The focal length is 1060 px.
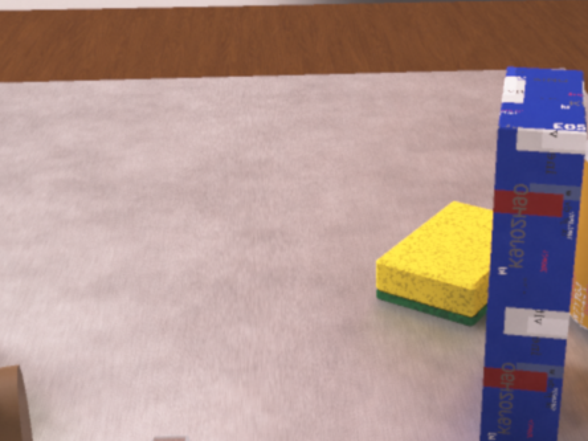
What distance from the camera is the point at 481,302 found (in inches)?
24.56

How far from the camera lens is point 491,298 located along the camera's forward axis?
0.48 m

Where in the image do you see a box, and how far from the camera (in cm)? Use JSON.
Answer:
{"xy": [533, 256], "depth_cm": 46.5}

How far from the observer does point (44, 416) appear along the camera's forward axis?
1.832 feet

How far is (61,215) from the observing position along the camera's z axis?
0.78 metres

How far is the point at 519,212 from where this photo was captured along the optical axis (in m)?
0.46

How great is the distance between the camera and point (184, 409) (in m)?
0.56

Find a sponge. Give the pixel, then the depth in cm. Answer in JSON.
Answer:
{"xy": [441, 266], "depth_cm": 63.3}

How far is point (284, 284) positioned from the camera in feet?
2.22

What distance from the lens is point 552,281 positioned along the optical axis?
468mm
